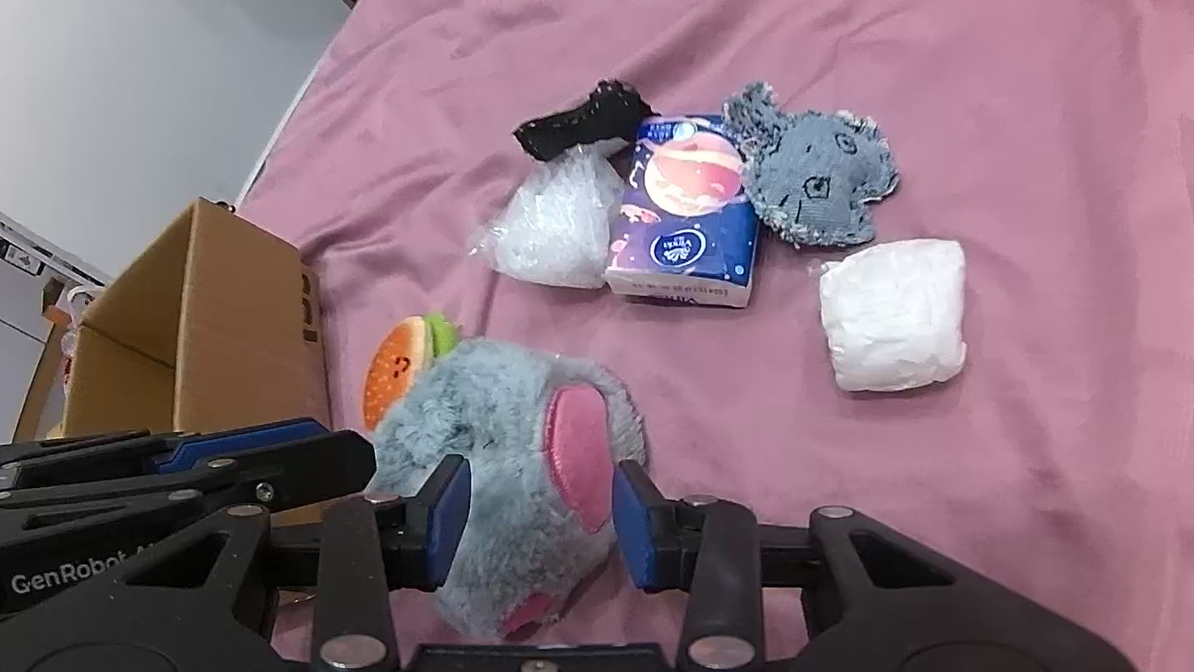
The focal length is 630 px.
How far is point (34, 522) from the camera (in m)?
0.091
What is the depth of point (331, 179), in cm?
41.3
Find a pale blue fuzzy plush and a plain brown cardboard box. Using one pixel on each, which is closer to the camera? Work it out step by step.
Pale blue fuzzy plush: at (481, 402), depth ≈ 19.4 cm
Plain brown cardboard box: at (206, 337), depth ≈ 26.4 cm
Depths: 19.4 < 26.4
Answer: pale blue fuzzy plush
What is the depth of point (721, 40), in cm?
27.7
